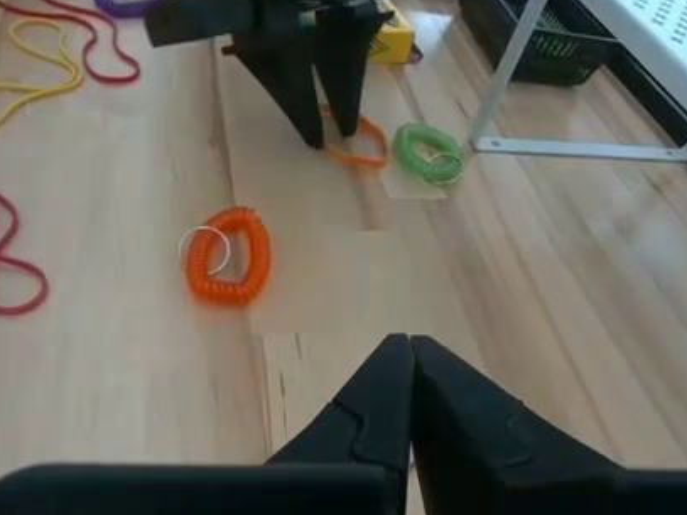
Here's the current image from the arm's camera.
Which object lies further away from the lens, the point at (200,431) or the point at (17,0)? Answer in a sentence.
Given the point at (200,431) and the point at (17,0), the farther one from the lens is the point at (17,0).
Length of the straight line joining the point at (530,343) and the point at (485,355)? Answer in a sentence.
A straight line from the point at (530,343) to the point at (485,355) would be 3.0 cm long.
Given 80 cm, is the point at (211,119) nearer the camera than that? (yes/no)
Yes.
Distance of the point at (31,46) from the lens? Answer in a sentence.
The distance from the camera to the point at (31,46) is 36.0 cm.
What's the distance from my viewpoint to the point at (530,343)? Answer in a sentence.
From the look of it, the point at (530,343) is 28.4 cm from the camera.
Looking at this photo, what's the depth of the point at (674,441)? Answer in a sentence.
From the lens, the point at (674,441) is about 26.2 cm away.
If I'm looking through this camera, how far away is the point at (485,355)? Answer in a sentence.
From the look of it, the point at (485,355) is 27.3 cm from the camera.
